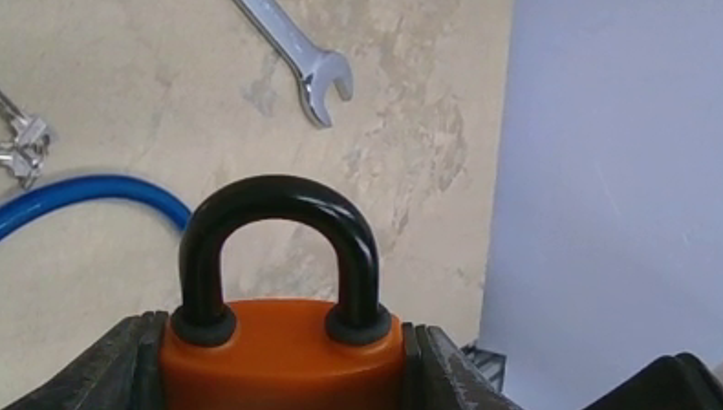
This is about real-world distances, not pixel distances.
distance from the spot at (x=293, y=262) to the spot at (x=260, y=202)?

404 mm or so.

what is distance of the spot at (x=293, y=262) to the camera

I'd estimate 520 mm.

What distance is there between the spot at (x=224, y=143) and the spot at (x=68, y=140)?

I'd say 105 mm.

From where this photo was taken, how far away is the spot at (x=68, y=13)?

The camera is 348 mm from the spot at (x=68, y=13).

Could you estimate how far the spot at (x=518, y=127) is from the camera?

The spot at (x=518, y=127) sits about 805 mm away.

What is the depth value of the spot at (x=68, y=140)?

Close to 359 mm.

From where the camera stands, is the spot at (x=224, y=143) or the spot at (x=260, y=202) closer?

That's the spot at (x=260, y=202).

Find the distance between the spot at (x=332, y=194) and the camera.

It's roughly 123 mm from the lens.

